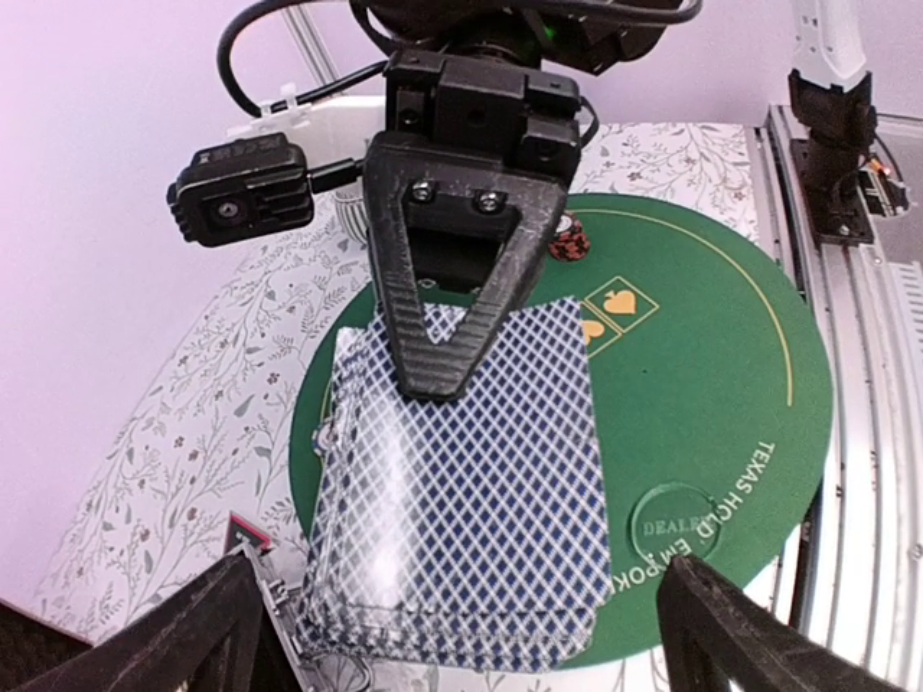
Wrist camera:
Prompt: What's the remaining forward stroke to the deck at column 462, row 505?
Response: 0.019 m

Prompt: What's the vertical misalignment between the gripper heading and the deck at column 462, row 505, seen in the wrist cam?
Response: Up 0.006 m

